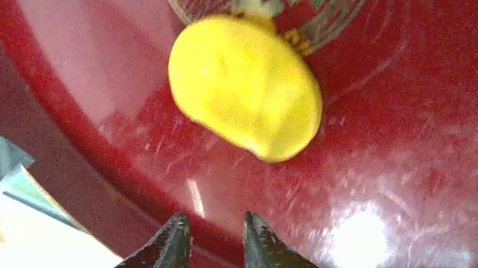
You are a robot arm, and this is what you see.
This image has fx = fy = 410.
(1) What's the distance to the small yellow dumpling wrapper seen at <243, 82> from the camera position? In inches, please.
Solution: Approximately 5.0 in.
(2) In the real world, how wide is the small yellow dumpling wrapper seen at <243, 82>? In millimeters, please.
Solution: Around 54 mm, I'd say.
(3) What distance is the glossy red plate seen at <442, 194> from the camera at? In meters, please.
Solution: Maybe 0.126 m.
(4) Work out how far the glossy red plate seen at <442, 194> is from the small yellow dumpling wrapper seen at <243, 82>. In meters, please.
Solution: Looks like 0.072 m.
